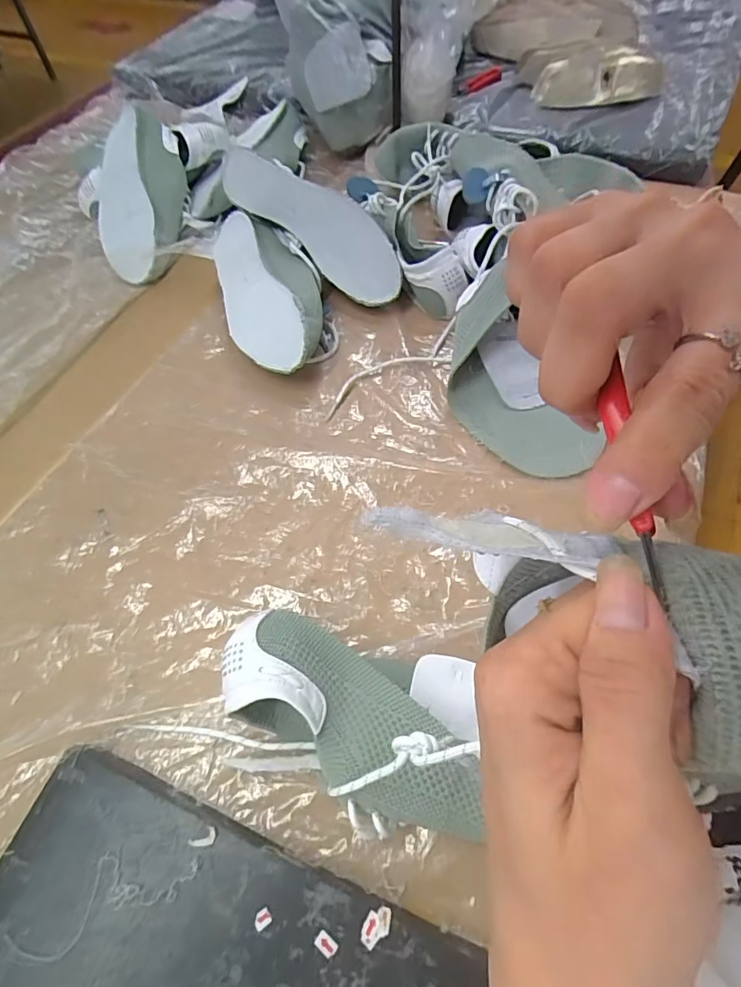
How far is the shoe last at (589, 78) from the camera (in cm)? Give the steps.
Edge pixels: (532, 83), (663, 74)
Actual size ≈ 19.0 cm
Apparent size = √((663 − 532)² + (83 − 74)²) = 131 px
Focal length ≈ 500 px
Distance = focal length × actual size / apparent size = 500 × 19.0 / 131 = 72.5 cm
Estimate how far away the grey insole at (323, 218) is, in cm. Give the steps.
Edge pixels: (226, 152), (400, 292)
Actual size ≈ 24.5 cm
Apparent size = √((400 − 226)² + (292 − 152)²) = 223 px
Distance = focal length × actual size / apparent size = 500 × 24.5 / 223 = 54.9 cm
